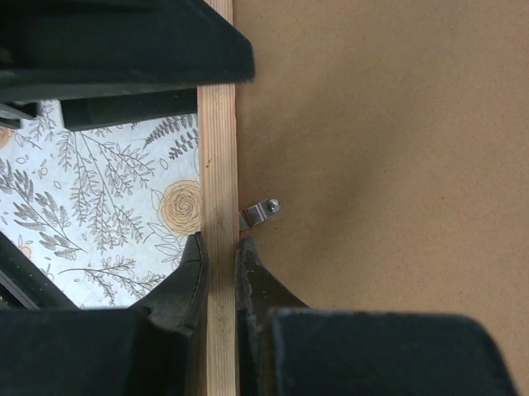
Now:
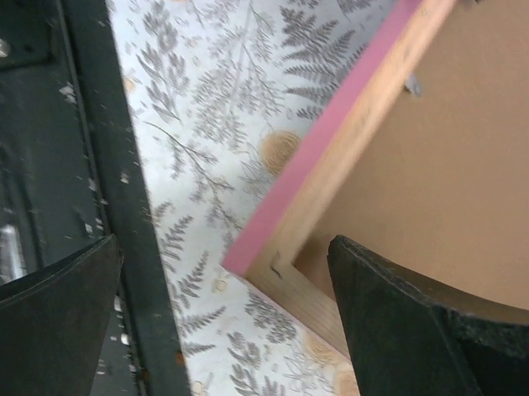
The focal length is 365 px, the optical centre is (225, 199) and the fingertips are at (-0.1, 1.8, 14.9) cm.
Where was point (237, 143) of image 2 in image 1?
[138, 231]
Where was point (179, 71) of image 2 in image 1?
[51, 206]
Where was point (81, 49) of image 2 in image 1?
out of view
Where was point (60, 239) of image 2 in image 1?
out of view
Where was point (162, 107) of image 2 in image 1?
[62, 249]
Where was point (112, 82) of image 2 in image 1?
[16, 257]
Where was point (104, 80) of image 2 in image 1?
[10, 260]
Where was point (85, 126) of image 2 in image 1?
[29, 303]
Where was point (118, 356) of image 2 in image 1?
out of view
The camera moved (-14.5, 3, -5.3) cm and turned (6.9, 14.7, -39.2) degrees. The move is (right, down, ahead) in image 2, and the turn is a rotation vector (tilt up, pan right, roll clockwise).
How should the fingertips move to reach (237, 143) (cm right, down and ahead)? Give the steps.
Match in image 1: (138, 231)
Lens distortion: small
Corrected for the turn = (138, 231) rotated by (-6.9, -14.7, 39.2) degrees = (20, 175)
Shift in x = 20 - 237 = -217 px
Pixels from centre = 20 - 225 = -205 px
Depth = (focal length * move right - pixels from centre * move ahead) / shift = (365 * (-14.5) - (-205) * (-5.3)) / (-217) = (-5292.5 - 1086.5) / (-217) = -6379 / (-217) = 29.4 cm
Right of the camera = (x - centre x) * depth / focal length = (237 - 225) * 29.4 / 365 = 1.0 cm
Down from the camera = (y - centre y) * depth / focal length = (143 - 199) * 29.4 / 365 = -4.5 cm
From the fingertips = (right, down, depth) - fingertips = (1.0, -4.5, 29.4) - (-0.1, 1.8, 14.9) = (1.1, -6.3, 14.5) cm
Would the fingertips close on that exact spot? no
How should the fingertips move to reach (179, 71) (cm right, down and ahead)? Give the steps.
Match in image 1: (51, 206)
Lens distortion: small
Corrected for the turn = (51, 206) rotated by (-6.9, -14.7, 39.2) degrees = (-45, 88)
Shift in x = -45 - 179 = -224 px
Pixels from centre = -45 - 225 = -270 px
Depth = (focal length * move right - pixels from centre * move ahead) / shift = (365 * (-14.5) - (-270) * (-5.3)) / (-224) = (-5292.5 - 1431) / (-224) = -6723.5 / (-224) = 30.0 cm
Right of the camera = (x - centre x) * depth / focal length = (179 - 225) * 30.0 / 365 = -3.8 cm
Down from the camera = (y - centre y) * depth / focal length = (71 - 199) * 30.0 / 365 = -10.5 cm
From the fingertips = (right, down, depth) - fingertips = (-3.8, -10.5, 30.0) - (-0.1, 1.8, 14.9) = (-3.7, -12.3, 15.1) cm
Would the fingertips close on that exact spot? no
